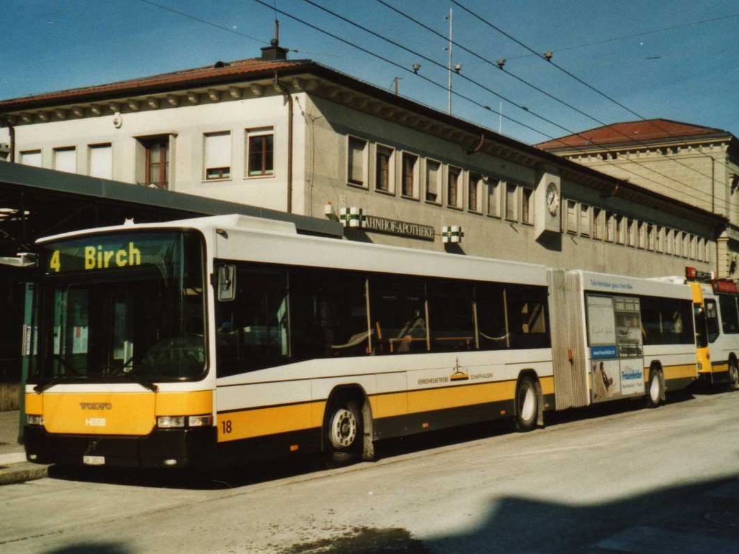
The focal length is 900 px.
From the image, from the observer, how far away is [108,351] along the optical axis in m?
9.68

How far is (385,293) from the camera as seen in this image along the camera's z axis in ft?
40.7

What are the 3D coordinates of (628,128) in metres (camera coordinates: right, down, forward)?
(19.41, -11.10, 67.07)

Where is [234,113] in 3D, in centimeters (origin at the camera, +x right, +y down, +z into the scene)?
(-403, -489, 2681)

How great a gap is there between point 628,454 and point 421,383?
119 inches

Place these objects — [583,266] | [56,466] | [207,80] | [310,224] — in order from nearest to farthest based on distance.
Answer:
[56,466] < [310,224] < [207,80] < [583,266]

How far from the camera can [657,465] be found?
10850mm

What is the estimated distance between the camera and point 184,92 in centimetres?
2725

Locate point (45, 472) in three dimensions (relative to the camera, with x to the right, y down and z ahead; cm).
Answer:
(-385, 232, 1066)

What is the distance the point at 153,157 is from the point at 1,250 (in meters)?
9.42

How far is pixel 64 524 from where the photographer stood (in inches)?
311

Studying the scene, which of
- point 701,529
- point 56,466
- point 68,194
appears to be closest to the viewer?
point 701,529

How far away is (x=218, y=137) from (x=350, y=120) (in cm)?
405

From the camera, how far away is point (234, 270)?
9449 millimetres

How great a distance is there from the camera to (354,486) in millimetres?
9649

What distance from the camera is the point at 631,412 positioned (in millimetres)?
20531

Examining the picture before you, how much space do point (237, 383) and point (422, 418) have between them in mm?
4116

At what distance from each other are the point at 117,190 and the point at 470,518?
1001cm

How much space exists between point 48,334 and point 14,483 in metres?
1.75

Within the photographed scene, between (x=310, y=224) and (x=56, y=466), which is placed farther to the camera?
(x=310, y=224)

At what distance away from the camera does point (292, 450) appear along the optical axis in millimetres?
10401

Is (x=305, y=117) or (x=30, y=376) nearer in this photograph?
(x=30, y=376)
